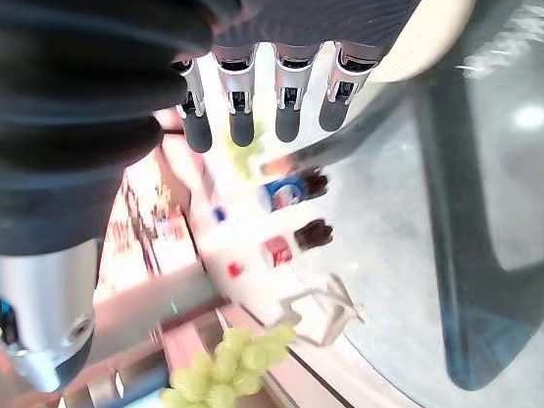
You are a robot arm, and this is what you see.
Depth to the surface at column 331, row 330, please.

~64.5 centimetres

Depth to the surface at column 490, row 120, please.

~34.6 centimetres

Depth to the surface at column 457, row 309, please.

~45.3 centimetres

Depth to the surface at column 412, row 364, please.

~57.4 centimetres

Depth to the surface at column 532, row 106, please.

~31.0 centimetres

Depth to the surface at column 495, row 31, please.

~31.6 centimetres

